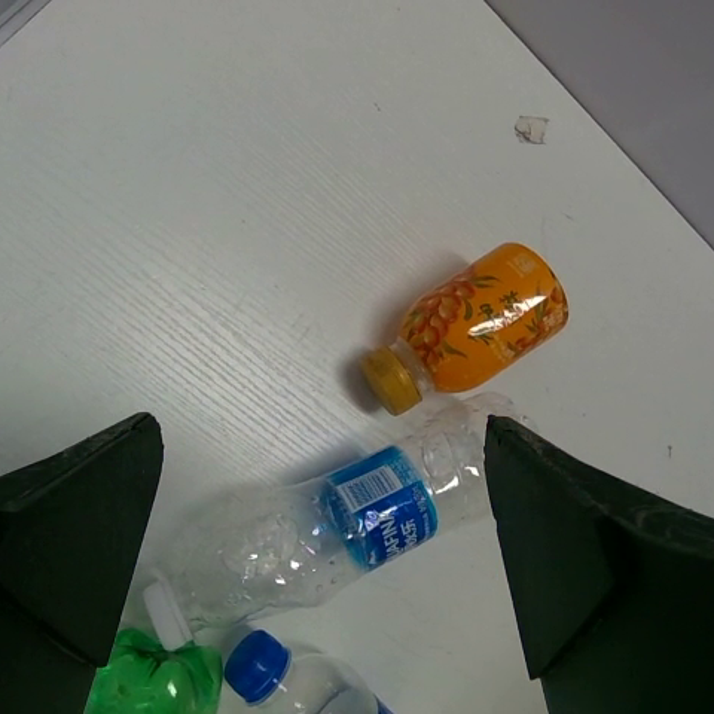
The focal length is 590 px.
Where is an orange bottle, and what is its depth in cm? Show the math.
Position in the image: (503, 305)
Opposite edges: (375, 391), (552, 273)
Apparent size = √((552 − 375)² + (391 − 273)²) = 213 px
Real size ≈ 11.8 cm
Depth = focal length × real size / apparent size = 590 × 11.8 / 213 = 32.7 cm
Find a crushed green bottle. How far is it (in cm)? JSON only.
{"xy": [146, 677], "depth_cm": 26.1}
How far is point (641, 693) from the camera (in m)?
0.07
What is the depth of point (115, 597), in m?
0.12
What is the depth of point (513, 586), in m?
0.12
